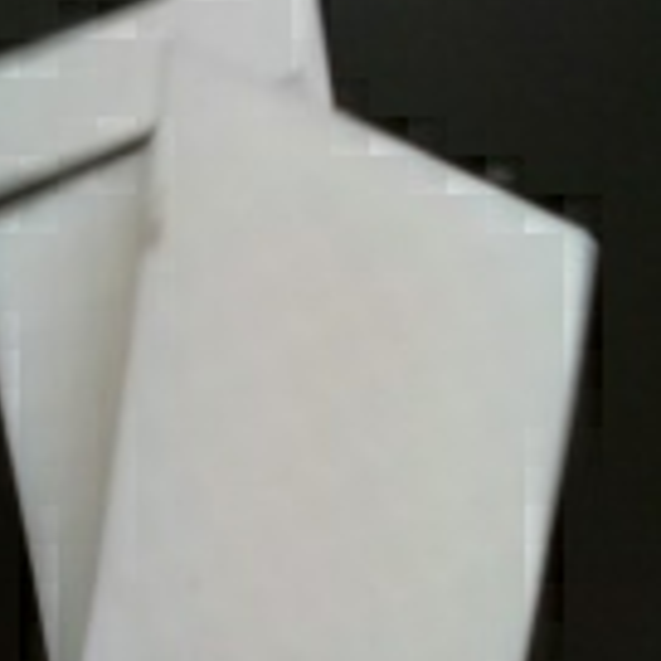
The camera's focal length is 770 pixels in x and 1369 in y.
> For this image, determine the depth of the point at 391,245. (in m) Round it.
Close to 0.10 metres.
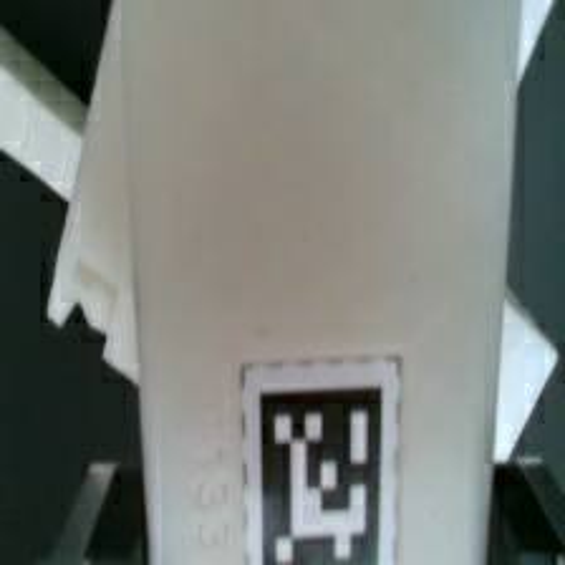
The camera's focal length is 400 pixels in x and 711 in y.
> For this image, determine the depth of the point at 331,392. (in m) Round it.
Close to 0.06 metres.
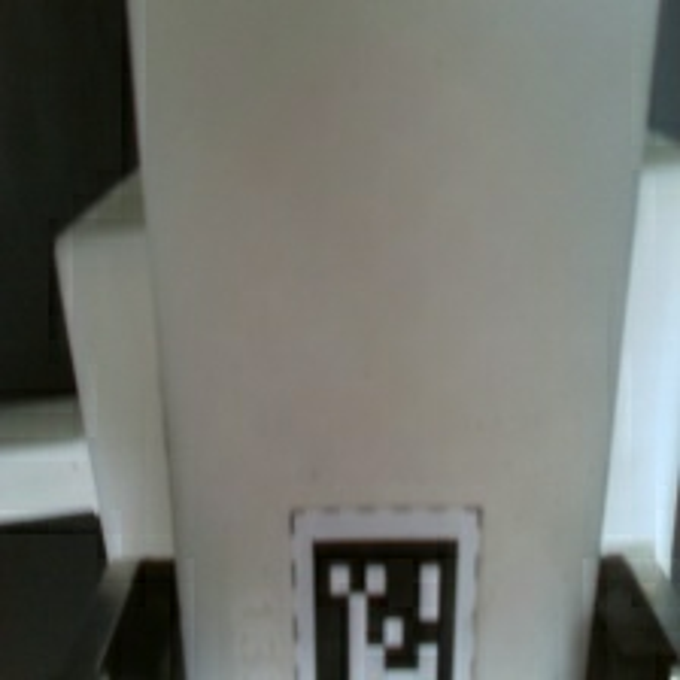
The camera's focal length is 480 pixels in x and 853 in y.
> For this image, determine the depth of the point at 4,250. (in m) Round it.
Close to 0.23 metres.
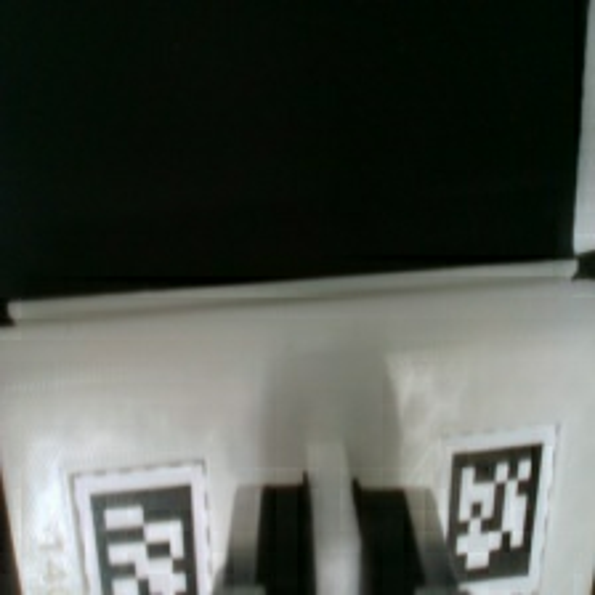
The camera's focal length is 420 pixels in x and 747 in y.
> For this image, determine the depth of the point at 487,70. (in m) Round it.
Close to 0.10 metres.
